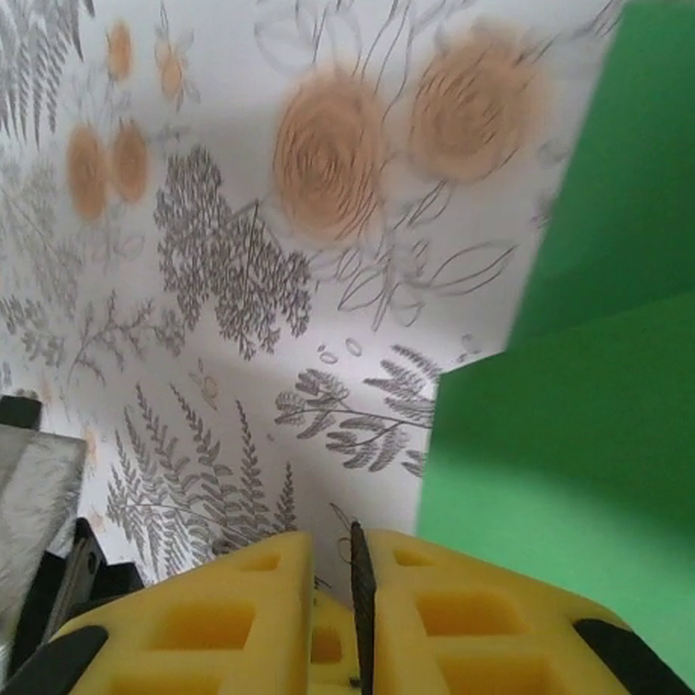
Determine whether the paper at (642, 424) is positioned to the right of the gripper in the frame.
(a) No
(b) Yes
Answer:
(b)
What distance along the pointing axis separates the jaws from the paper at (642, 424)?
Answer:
1.4 centimetres
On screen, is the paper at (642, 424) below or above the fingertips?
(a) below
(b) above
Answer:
(b)
